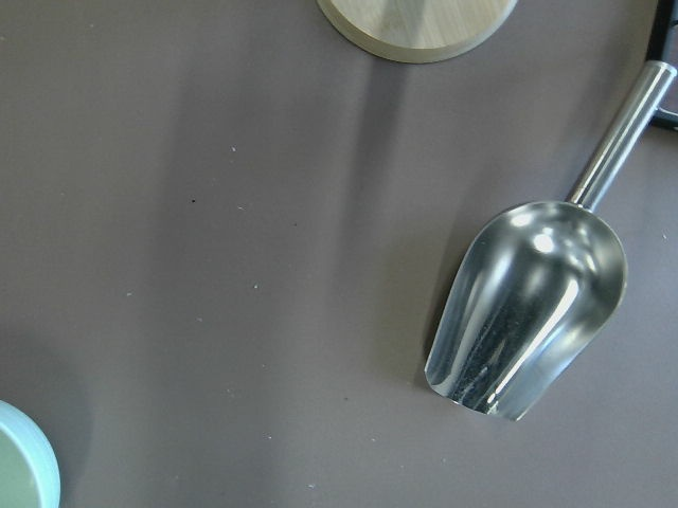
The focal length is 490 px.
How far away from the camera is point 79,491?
32.9 centimetres

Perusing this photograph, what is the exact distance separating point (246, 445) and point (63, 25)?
308mm

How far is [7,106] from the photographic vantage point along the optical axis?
1.067 ft

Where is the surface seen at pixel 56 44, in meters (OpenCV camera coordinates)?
(-0.190, -0.139, 0.326)

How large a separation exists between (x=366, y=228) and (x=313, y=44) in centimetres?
13.0

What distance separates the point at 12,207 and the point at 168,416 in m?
0.174

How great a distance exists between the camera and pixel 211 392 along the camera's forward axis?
0.332 meters

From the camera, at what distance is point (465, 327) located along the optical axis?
316 millimetres

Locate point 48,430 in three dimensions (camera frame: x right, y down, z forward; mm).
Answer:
(-196, 120, 328)

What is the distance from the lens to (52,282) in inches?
12.88

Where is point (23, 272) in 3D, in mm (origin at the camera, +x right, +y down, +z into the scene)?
(-211, 13, 326)

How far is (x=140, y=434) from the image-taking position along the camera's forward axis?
13.01 inches

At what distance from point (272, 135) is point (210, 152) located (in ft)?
0.143

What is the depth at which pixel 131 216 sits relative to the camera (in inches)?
12.95

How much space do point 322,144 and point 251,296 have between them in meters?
0.114

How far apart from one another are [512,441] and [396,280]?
5.43 inches

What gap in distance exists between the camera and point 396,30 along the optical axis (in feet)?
1.053

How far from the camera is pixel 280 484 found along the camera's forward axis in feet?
1.096
